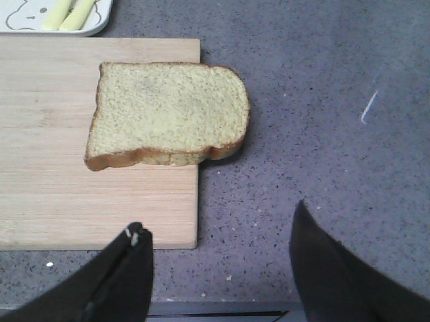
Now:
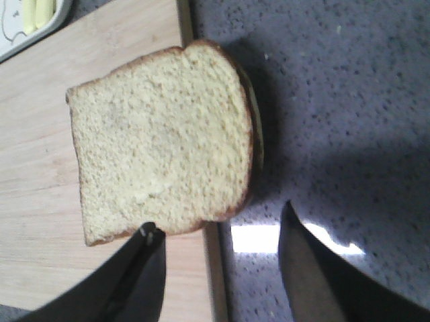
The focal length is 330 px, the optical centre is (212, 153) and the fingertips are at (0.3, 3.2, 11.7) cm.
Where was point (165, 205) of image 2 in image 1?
[182, 136]
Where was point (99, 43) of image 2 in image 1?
[129, 53]
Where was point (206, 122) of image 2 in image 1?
[222, 100]
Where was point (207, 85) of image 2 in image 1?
[225, 85]
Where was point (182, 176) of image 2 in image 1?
[200, 122]
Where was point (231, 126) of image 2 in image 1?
[237, 105]
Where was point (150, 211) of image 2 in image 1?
[167, 139]
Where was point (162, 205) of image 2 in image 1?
[180, 136]
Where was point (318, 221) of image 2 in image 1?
[269, 175]
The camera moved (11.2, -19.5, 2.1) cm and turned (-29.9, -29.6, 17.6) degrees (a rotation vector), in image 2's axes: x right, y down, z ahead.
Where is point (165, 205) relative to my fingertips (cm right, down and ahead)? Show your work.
Match in image 1: (182, 136)
Lens distortion: small
With the camera's turn undone = (182, 136) rotated by (29.9, 29.6, -17.6) degrees = (336, -91)
Shift in y = -91 - 205 = -296 px
Pixels from centre = -91 - 153 = -244 px
Depth = (focal length * move down - pixels from centre * move ahead) / shift = (330 * (-19.5) - (-244) * 2.1) / (-296) = (-6435 - (-512.4)) / (-296) = -5922.6 / (-296) = 20.0 cm
Right of the camera = (x - centre x) * depth / focal length = (165 - 212) * 20.0 / 330 = -2.8 cm
Down from the camera = (y - centre y) * depth / focal length = (205 - 153) * 20.0 / 330 = 3.2 cm
From the fingertips = (right, down, depth) - fingertips = (-2.8, 3.2, 20.0) - (0.3, 3.2, 11.7) = (-3.1, 0.0, 8.3) cm
If I closed now, would that point be between the fingertips? no
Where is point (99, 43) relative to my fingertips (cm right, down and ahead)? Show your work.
Match in image 1: (129, 53)
Lens distortion: small
With the camera's turn undone = (129, 53) rotated by (29.9, 29.6, -17.6) degrees = (237, -175)
Shift in y = -175 - 43 = -218 px
Pixels from centre = -175 - 153 = -328 px
Depth = (focal length * move down - pixels from centre * move ahead) / shift = (330 * (-19.5) - (-328) * 2.1) / (-218) = (-6435 - (-688.8)) / (-218) = -5746.2 / (-218) = 26.4 cm
Right of the camera = (x - centre x) * depth / focal length = (99 - 212) * 26.4 / 330 = -9.0 cm
Down from the camera = (y - centre y) * depth / focal length = (43 - 153) * 26.4 / 330 = -8.8 cm
From the fingertips = (right, down, depth) - fingertips = (-9.0, -8.8, 26.4) - (0.3, 3.2, 11.7) = (-9.3, -12.0, 14.7) cm
If I closed now, would that point be between the fingertips? no
